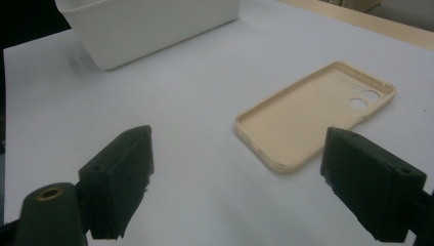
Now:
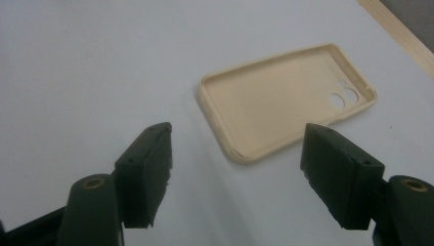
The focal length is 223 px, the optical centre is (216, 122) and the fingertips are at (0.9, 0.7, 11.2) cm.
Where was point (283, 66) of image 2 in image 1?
[299, 91]
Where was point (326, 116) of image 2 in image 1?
[351, 118]
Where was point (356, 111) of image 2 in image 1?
[379, 105]
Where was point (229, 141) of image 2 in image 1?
[270, 157]
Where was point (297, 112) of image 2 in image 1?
[322, 122]
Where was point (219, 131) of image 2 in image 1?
[260, 152]
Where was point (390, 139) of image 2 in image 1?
[429, 121]
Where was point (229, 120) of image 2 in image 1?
[266, 142]
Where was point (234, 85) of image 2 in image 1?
[263, 116]
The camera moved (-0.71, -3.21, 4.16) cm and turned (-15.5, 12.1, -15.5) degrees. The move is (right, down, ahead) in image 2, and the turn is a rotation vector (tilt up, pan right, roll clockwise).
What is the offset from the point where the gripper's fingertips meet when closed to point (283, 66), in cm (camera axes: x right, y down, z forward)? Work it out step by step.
In image 1: (299, 91)
Lens distortion: small
With the camera's turn undone = (299, 91) rotated by (15.5, -12.1, 15.5) degrees = (266, 48)
Disparity in y = 48 - 66 = -18 px
Pixels from centre = 48 - 122 = -74 px
Depth = (focal length * move down - pixels from centre * move ahead) / disparity = (223 * (-3.21) - (-74) * 4.16) / (-18) = (-715.83 - (-307.84)) / (-18) = -407.99 / (-18) = 22.7 cm
Right of the camera = (x - centre x) * depth / focal length = (283 - 216) * 22.7 / 223 = 6.8 cm
Down from the camera = (y - centre y) * depth / focal length = (66 - 122) * 22.7 / 223 = -5.7 cm
From the fingertips = (right, down, depth) - fingertips = (6.8, -5.7, 22.7) - (0.9, 0.7, 11.2) = (5.9, -6.4, 11.5) cm
Would closing now pinch that exact spot? no
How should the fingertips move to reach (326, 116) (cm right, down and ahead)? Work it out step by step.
In image 1: (351, 118)
Lens distortion: small
With the camera's turn undone = (351, 118) rotated by (15.5, -12.1, 15.5) degrees = (300, 88)
Disparity in y = 88 - 116 = -28 px
Pixels from centre = 88 - 122 = -34 px
Depth = (focal length * move down - pixels from centre * move ahead) / disparity = (223 * (-3.21) - (-34) * 4.16) / (-28) = (-715.83 - (-141.44)) / (-28) = -574.39 / (-28) = 20.5 cm
Right of the camera = (x - centre x) * depth / focal length = (326 - 216) * 20.5 / 223 = 10.1 cm
Down from the camera = (y - centre y) * depth / focal length = (116 - 122) * 20.5 / 223 = -0.6 cm
From the fingertips = (right, down, depth) - fingertips = (10.1, -0.6, 20.5) - (0.9, 0.7, 11.2) = (9.2, -1.3, 9.3) cm
Would closing now pinch that exact spot? no
